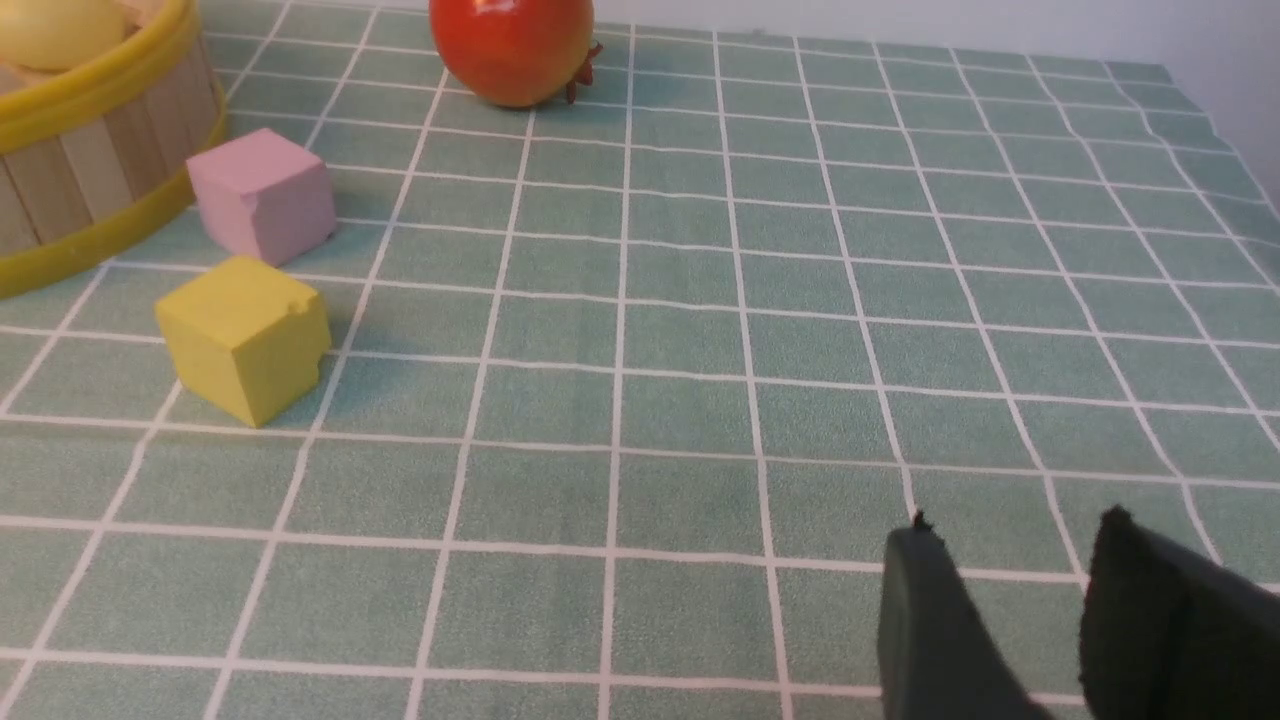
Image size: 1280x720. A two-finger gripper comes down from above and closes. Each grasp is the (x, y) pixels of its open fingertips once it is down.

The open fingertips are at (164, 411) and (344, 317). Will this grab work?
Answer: Yes

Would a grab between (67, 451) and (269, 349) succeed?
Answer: No

